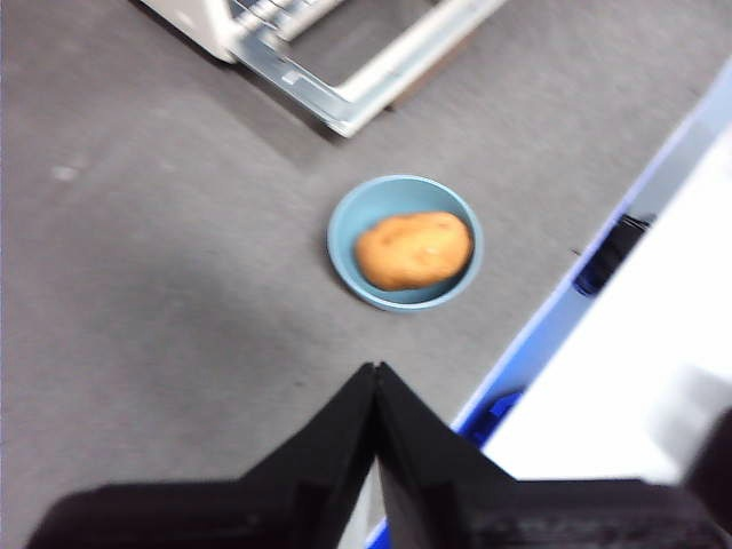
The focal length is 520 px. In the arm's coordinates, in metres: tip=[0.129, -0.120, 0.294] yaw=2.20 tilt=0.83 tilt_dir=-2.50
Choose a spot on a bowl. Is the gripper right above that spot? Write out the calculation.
Bowl: pixel (383, 197)
Spot straight below the gripper: (384, 496)
Error right in the picture: about 0.003 m
Error up in the picture: about 0.234 m
Picture right, in the arm's axes = (cos(yaw), sin(yaw)) = (cos(2.20), sin(2.20)) = (-0.589, 0.808)
Picture up, in the arm's axes = (-sin(yaw), cos(yaw)) = (-0.808, -0.589)
Move = error right * picture right + error up * picture up = 0.003 * (-0.589, 0.808) + 0.234 * (-0.808, -0.589) = (-0.191, -0.135) m
New position = tip + move = (0.129, -0.120) + (-0.191, -0.135) = (-0.062, -0.255) m
Length of the move = sqrt((-0.191)^2 + (-0.135)^2) = 0.234 m
Lined up (within 0.02 m)? 0.234 >= 0.02, so no
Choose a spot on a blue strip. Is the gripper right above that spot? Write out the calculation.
Blue strip: pixel (555, 327)
Spot straight below the gripper: (384, 496)
Error right in the picture: about 0.146 m
Error up in the picture: about 0.131 m
Picture right, in the arm's axes = (cos(yaw), sin(yaw)) = (cos(2.20), sin(2.20)) = (-0.589, 0.808)
Picture up, in the arm's axes = (-sin(yaw), cos(yaw)) = (-0.808, -0.589)
Move = error right * picture right + error up * picture up = 0.146 * (-0.589, 0.808) + 0.131 * (-0.808, -0.589) = (-0.192, 0.041) m
New position = tip + move = (0.129, -0.120) + (-0.192, 0.041) = (-0.063, -0.079) m
Length of the move = sqrt((-0.192)^2 + 0.041^2) = 0.196 m
Lined up (within 0.02 m)? 0.196 >= 0.02, so no
